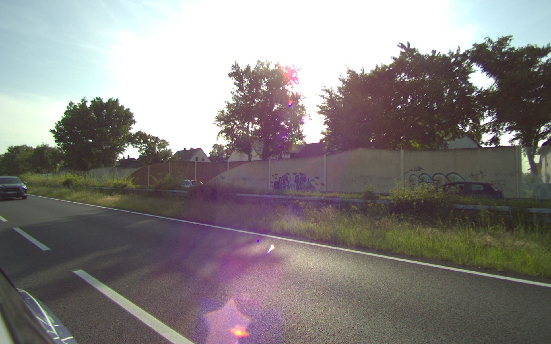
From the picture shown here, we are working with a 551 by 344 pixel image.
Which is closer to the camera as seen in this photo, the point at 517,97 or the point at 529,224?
the point at 529,224

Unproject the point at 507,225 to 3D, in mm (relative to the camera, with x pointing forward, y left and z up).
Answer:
(6034, -4982, -1123)

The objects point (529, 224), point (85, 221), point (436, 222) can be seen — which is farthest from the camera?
point (85, 221)

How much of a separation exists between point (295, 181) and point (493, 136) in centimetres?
1596

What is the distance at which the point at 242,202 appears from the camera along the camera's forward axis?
11.9 metres

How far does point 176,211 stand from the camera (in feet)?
36.5

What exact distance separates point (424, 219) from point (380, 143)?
17489 mm

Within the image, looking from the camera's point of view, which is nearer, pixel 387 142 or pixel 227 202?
pixel 227 202

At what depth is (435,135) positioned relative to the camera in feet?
79.2

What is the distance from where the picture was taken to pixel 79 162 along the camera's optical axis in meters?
71.8

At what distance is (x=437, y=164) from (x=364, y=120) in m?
7.29

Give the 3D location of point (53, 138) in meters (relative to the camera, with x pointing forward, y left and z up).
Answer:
(61.08, 46.40, 6.75)

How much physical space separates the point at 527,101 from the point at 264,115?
26109 mm

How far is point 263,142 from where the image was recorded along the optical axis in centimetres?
3584

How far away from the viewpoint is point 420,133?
78.5 feet

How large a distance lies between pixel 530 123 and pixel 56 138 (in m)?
74.5

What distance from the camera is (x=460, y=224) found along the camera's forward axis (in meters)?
6.62

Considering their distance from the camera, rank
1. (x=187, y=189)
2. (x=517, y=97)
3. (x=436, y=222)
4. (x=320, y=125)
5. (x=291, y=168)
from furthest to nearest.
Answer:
(x=291, y=168) → (x=320, y=125) → (x=517, y=97) → (x=187, y=189) → (x=436, y=222)

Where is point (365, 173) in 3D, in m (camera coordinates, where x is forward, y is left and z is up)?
(21.15, -6.95, -0.14)

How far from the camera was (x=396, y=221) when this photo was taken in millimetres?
7273

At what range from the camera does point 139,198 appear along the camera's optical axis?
1611 cm

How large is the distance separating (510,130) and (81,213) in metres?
27.9

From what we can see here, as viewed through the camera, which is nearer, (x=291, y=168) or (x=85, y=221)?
(x=85, y=221)
